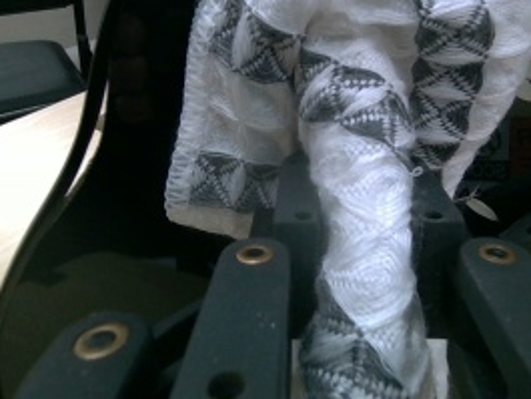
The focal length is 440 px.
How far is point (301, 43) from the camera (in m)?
0.09
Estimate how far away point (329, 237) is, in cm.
8.0
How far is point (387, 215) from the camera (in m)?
0.08
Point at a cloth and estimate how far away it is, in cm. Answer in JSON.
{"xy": [369, 19], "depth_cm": 8.2}
